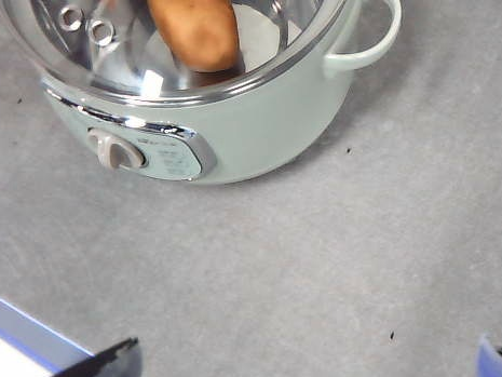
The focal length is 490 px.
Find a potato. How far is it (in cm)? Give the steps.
Position in the image: (194, 30)
Edges: (162, 36), (238, 36)
Size in the image = 238 - 162 = 76 px
Physical size ≈ 5.4 cm
Depth = focal length × physical size / size in the image = 490 × 5.4 / 76 = 34.8 cm
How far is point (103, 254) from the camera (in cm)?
41.0
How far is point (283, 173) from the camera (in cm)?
42.9
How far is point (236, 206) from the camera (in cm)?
42.1
